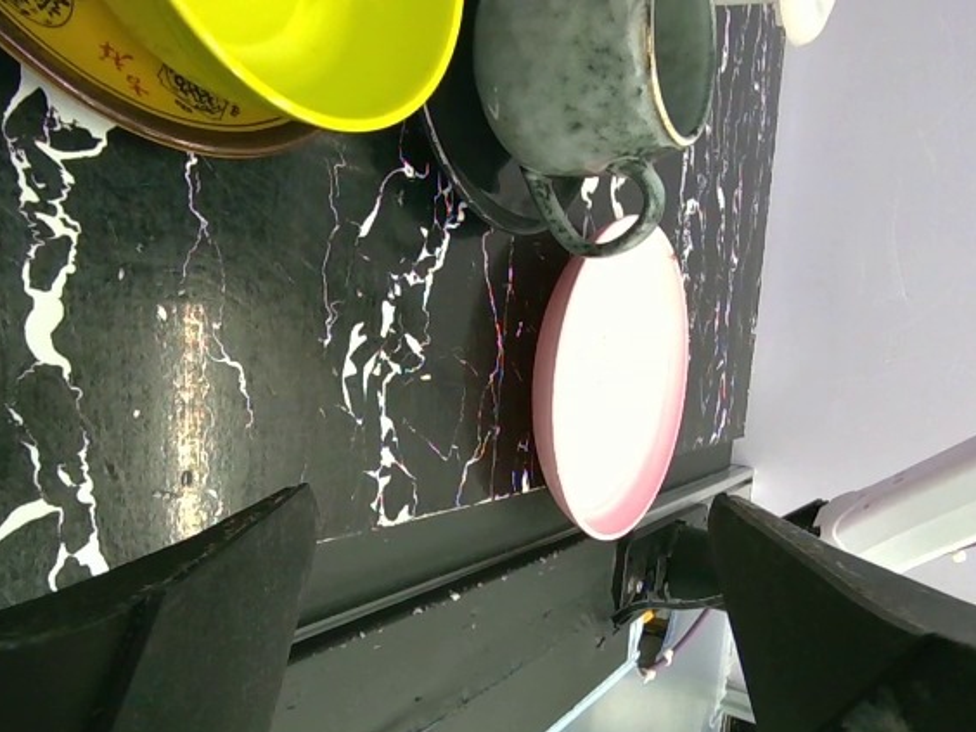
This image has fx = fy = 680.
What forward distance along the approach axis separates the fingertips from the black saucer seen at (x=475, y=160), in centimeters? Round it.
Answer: Approximately 20 cm.
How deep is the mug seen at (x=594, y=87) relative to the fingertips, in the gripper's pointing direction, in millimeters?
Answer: 174 mm.
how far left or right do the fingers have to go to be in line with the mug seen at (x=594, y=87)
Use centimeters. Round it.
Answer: About 3 cm right, I think.
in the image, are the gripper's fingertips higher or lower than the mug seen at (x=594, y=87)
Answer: In the image, the gripper's fingertips appear lower than the mug seen at (x=594, y=87).
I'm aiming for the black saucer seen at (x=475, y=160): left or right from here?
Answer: Going by the photo, left.
